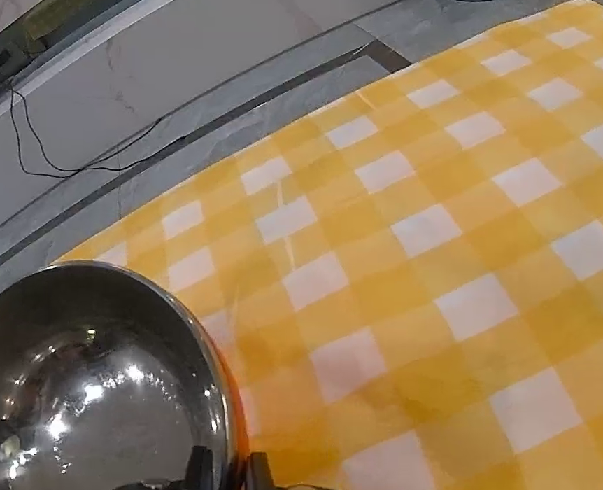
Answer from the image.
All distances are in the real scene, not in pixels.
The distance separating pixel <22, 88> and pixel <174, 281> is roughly four feet.
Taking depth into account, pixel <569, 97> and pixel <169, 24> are four feet apart.
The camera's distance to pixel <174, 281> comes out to one foot.
